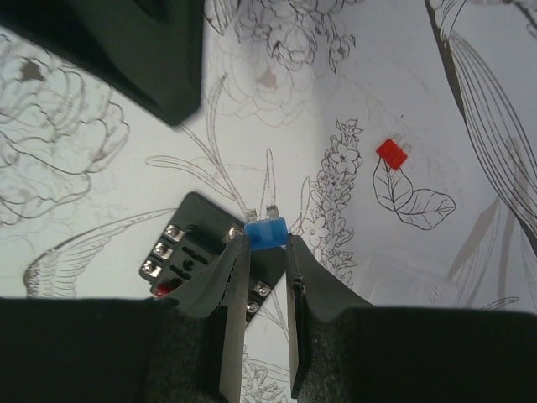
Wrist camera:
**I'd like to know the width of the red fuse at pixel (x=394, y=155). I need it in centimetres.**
The true width of the red fuse at pixel (x=394, y=155) is 1.9 cm.

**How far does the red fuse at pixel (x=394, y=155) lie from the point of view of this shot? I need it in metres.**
Relative to the camera, the red fuse at pixel (x=394, y=155) sits at a depth of 0.220 m.

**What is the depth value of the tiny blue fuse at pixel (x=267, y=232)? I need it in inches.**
Relative to the camera, the tiny blue fuse at pixel (x=267, y=232) sits at a depth of 5.8 in.

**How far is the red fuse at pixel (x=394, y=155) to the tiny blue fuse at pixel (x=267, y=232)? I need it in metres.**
Straight-line distance, the red fuse at pixel (x=394, y=155) to the tiny blue fuse at pixel (x=267, y=232): 0.121 m.

